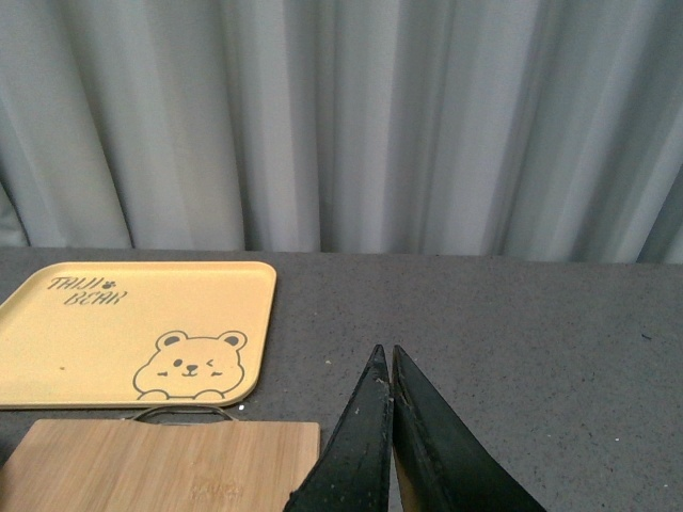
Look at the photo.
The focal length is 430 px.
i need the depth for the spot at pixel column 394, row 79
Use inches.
Roughly 19.5 in.
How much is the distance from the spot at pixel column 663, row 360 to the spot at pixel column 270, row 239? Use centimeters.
That's roughly 49.6 cm.
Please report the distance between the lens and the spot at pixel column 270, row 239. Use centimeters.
It's 62.5 cm away.
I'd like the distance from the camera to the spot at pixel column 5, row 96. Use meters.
0.474 m, roughly.
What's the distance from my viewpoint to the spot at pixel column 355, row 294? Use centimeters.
Roughly 53.1 cm.
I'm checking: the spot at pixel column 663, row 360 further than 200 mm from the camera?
Yes.
